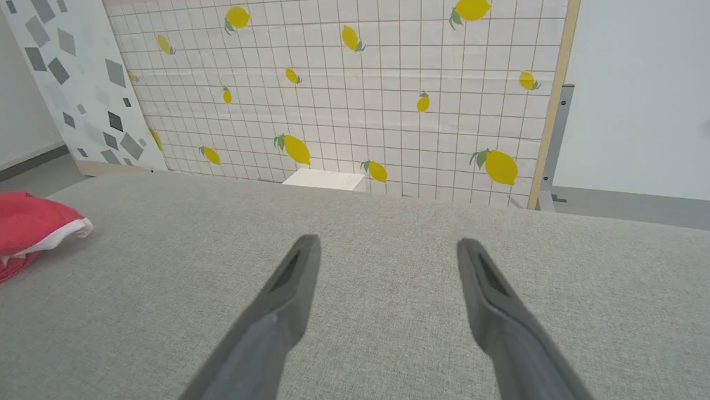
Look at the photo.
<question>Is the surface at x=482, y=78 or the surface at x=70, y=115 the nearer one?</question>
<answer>Looks like the surface at x=482, y=78.</answer>
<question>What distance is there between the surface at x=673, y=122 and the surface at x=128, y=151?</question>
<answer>~1.73 m</answer>
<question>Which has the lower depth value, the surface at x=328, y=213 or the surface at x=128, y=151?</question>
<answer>the surface at x=328, y=213</answer>
